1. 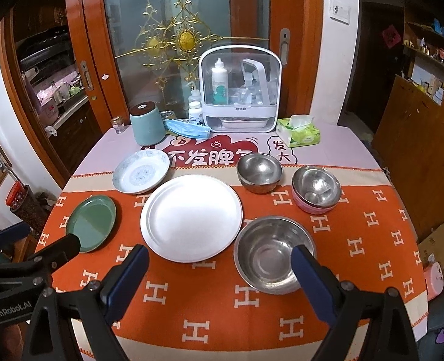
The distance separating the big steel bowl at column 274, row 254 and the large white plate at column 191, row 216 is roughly 7.8 inches.
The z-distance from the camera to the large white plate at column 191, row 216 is 16.0 inches.
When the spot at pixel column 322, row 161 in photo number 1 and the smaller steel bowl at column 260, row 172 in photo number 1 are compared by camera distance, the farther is the spot at pixel column 322, row 161 in photo number 1.
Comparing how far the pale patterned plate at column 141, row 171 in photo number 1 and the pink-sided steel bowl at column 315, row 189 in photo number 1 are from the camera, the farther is the pale patterned plate.
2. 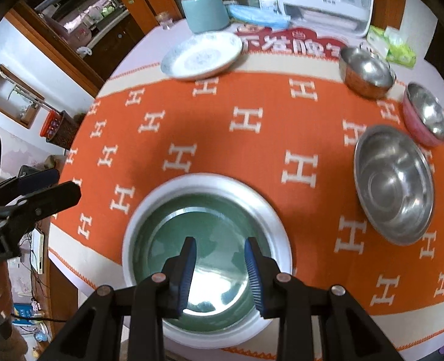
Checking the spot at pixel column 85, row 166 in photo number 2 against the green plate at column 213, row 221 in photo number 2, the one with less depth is the green plate at column 213, row 221 in photo number 2.
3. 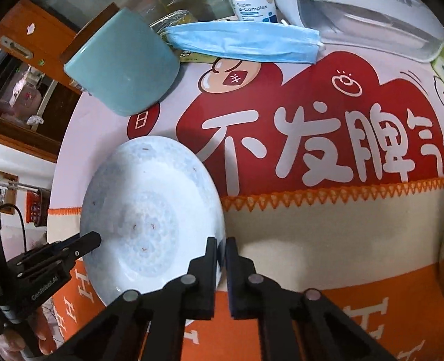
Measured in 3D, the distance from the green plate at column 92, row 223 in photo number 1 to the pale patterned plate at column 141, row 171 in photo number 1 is 8.3 inches.
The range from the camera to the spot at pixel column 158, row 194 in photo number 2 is 9.5 inches.
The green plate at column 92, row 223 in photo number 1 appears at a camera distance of 15.4 inches.
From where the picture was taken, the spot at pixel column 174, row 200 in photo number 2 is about 9.4 inches away.
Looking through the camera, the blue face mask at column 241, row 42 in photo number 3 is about 6.2 inches away.
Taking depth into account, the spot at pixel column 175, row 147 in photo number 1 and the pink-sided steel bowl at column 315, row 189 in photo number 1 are 17.5 inches apart.
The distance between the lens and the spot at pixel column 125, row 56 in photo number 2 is 44.3 inches.
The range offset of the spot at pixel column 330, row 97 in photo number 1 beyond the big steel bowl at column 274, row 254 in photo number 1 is 11.4 inches.
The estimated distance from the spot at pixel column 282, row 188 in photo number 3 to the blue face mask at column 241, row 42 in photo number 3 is 6.1 inches.
